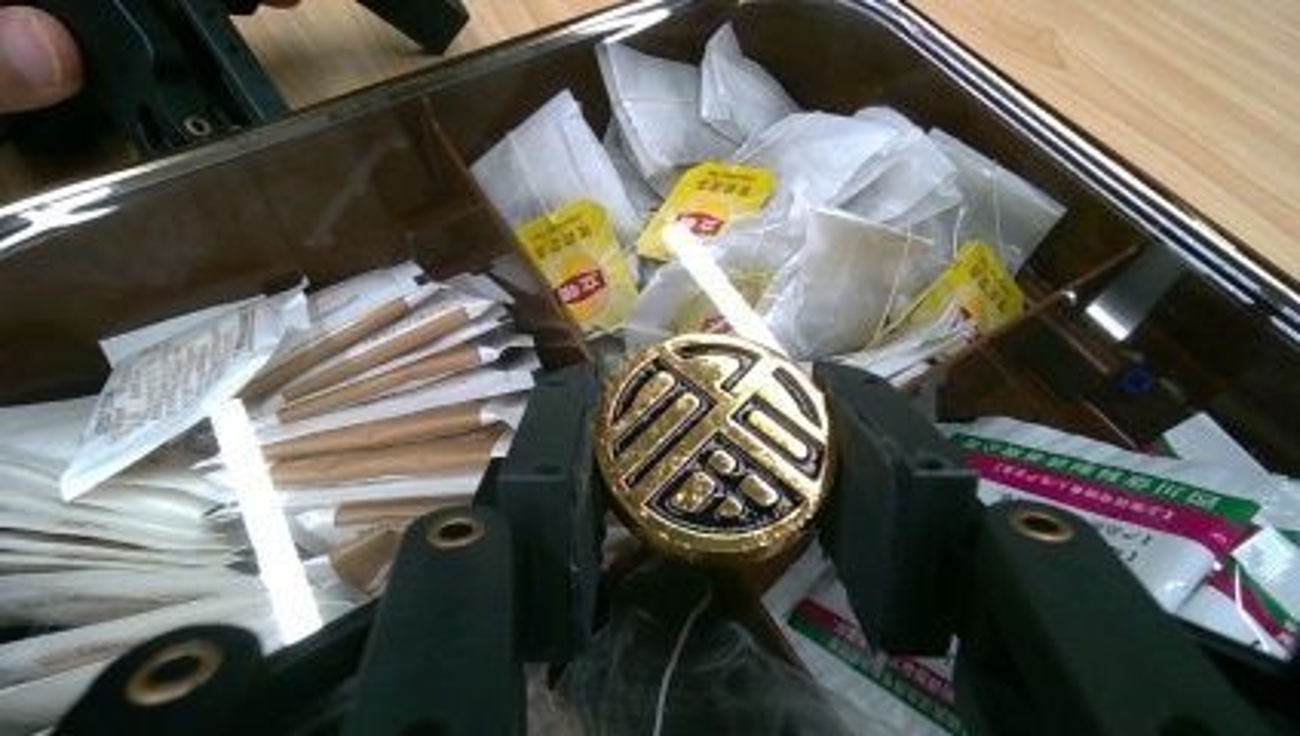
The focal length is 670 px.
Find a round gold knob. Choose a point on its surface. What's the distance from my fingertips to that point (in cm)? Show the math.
Where the fingertips would meet: at (701, 406), depth: about 11.2 cm
Round gold knob: at (712, 443), depth: about 8.9 cm
Ahead = object depth - fingertip depth = 8.9 - 11.2 = -2.3 cm
Right of the fingertips: about 0.0 cm
Down from the fingertips: about 0.4 cm
Straight-line distance = sqrt(ahead^2 + right^2 + down^2) = sqrt((-2.3)^2 + 0.0^2 + 0.4^2) = 2.3 cm
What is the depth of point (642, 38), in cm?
18.4
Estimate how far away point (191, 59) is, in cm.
16.8
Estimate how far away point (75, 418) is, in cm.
14.2
